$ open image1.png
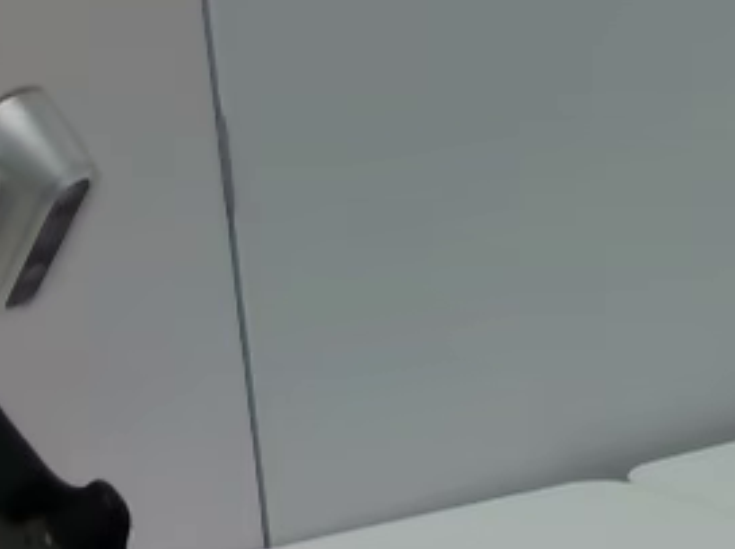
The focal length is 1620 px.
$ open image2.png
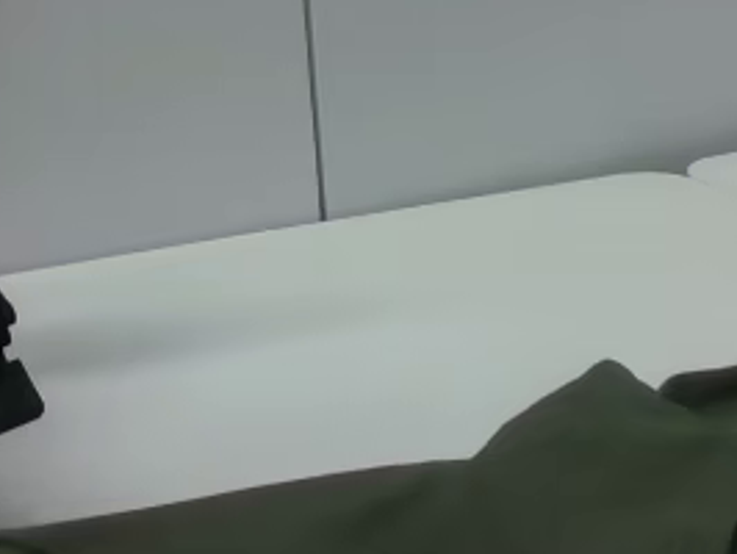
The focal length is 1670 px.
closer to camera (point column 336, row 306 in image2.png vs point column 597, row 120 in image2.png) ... point column 336, row 306 in image2.png
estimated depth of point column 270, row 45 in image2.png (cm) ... 87.9
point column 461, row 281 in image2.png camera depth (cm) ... 79.6
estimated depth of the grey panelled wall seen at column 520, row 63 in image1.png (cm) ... 92.3
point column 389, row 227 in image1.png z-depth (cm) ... 89.6
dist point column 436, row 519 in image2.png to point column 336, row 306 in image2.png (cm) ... 23.7
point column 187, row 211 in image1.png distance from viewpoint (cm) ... 85.1
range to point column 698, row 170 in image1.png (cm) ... 97.7
